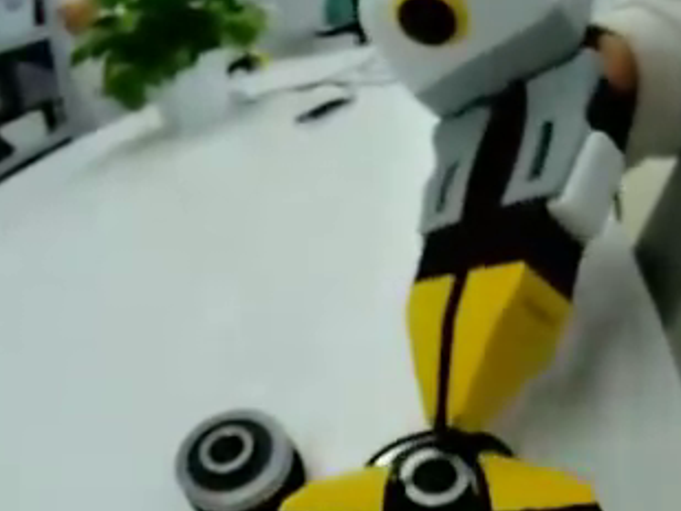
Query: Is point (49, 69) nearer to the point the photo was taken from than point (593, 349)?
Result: no
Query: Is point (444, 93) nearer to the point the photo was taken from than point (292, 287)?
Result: yes
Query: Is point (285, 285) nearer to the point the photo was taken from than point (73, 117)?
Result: yes
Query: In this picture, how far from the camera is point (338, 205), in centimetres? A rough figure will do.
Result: The distance from the camera to point (338, 205) is 35 cm.
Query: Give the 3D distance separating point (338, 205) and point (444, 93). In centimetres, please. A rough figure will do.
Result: The straight-line distance between point (338, 205) and point (444, 93) is 18 cm.
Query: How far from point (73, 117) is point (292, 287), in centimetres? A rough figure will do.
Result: The direct distance between point (292, 287) and point (73, 117) works out to 237 cm.
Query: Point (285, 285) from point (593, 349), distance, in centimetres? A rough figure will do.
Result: The 3D distance between point (285, 285) and point (593, 349) comes to 17 cm.
